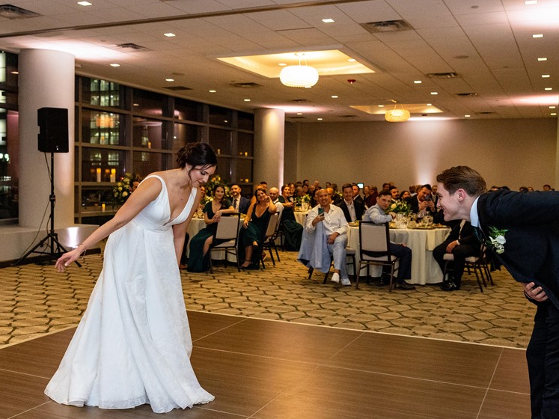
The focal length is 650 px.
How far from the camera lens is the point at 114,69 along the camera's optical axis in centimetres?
1323

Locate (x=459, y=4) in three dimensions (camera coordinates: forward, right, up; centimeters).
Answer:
(796, 217, 247)

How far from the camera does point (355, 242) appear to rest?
9444 mm

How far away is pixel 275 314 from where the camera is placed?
278 inches

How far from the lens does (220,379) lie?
4.65 meters

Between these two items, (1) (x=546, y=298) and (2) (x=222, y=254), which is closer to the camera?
(1) (x=546, y=298)

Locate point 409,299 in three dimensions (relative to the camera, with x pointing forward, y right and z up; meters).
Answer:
(8.26, 1.65, -1.14)

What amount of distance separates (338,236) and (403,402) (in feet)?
16.5

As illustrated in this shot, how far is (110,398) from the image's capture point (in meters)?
3.99

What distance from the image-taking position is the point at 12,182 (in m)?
12.2

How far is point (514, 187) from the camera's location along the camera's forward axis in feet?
72.4

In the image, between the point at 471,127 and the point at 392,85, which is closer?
the point at 392,85

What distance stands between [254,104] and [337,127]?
19.8ft

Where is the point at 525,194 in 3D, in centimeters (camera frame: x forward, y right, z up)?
(262, 98, 6)

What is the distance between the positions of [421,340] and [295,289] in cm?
299

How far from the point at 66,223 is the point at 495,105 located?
12439 mm

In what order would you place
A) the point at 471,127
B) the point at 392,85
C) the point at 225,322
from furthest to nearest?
the point at 471,127 > the point at 392,85 > the point at 225,322

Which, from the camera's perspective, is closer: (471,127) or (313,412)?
(313,412)

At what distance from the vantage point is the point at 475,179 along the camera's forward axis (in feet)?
9.40

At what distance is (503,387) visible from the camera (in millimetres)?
4588

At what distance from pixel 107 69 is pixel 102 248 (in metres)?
3.61

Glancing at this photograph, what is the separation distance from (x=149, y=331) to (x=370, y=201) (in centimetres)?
1207

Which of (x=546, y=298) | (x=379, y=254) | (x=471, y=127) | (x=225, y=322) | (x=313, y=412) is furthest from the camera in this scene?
(x=471, y=127)
